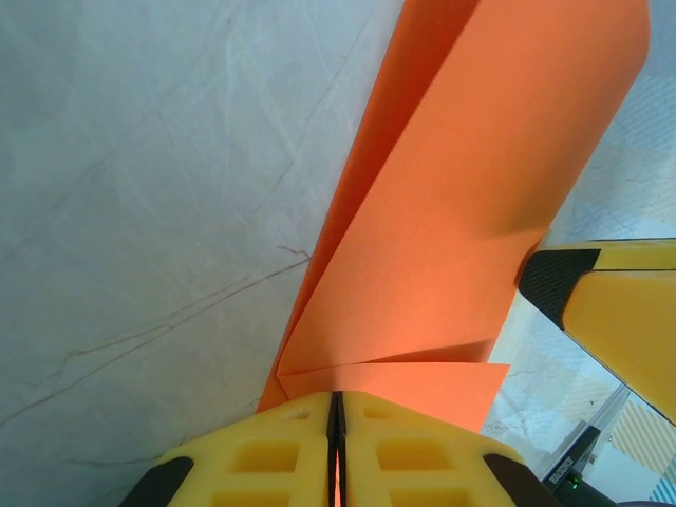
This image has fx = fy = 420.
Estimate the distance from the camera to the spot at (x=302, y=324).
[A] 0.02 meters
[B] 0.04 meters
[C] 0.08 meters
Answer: C
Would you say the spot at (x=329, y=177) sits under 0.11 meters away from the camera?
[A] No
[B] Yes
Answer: B
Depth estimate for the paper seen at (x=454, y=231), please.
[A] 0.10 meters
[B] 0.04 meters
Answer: A
